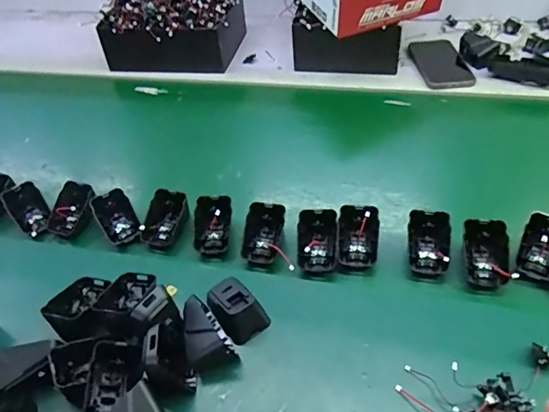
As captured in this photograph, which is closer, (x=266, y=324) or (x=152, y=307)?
(x=152, y=307)

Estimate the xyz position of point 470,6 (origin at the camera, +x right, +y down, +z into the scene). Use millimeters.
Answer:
(389, -396, 922)

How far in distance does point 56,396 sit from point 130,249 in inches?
7.14

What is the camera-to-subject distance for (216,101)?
0.793 meters

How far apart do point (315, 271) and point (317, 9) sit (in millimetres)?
443

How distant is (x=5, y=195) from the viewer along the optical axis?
1.957 feet

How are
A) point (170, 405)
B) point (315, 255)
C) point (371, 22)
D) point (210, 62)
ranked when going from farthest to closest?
point (210, 62)
point (371, 22)
point (315, 255)
point (170, 405)

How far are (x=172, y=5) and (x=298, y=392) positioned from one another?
0.658m

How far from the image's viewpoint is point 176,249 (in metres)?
0.556

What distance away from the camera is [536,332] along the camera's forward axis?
0.438 meters

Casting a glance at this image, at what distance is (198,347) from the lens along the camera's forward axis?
422mm

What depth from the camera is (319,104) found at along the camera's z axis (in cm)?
75.7

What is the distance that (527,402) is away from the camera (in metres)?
0.373

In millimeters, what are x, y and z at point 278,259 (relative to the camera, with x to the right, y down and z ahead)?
(5, 60, 520)

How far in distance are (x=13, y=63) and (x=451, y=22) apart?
108.1 cm

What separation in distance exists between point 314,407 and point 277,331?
0.083m

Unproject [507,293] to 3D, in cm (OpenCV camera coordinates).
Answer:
(24.1, 9.1, 48.1)

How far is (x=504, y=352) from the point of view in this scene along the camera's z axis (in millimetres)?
423

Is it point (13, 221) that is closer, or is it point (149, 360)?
point (149, 360)

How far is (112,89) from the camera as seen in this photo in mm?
835

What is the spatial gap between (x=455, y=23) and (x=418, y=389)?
0.755 meters

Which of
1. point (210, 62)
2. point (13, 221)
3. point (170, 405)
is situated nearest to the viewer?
point (170, 405)

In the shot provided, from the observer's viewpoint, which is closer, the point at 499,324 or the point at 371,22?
the point at 499,324
